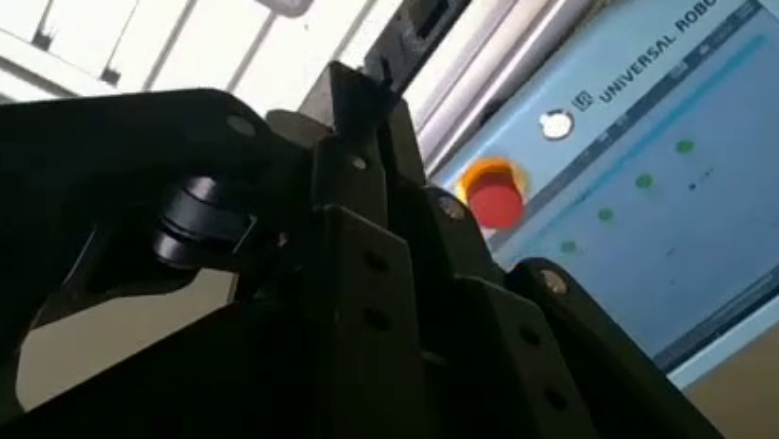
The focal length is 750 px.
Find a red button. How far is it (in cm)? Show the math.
Location: (494, 197)
Edge pixels: (484, 171), (505, 228)
Apparent span = √((505 - 484)² + (228 - 171)²) = 61 px
Physical span ≈ 3.1 cm
Depth = focal length × physical span / apparent span = 750 × 3.1 / 61 = 38.1 cm
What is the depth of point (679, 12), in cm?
35.3
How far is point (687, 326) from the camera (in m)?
0.453
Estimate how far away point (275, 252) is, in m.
0.109
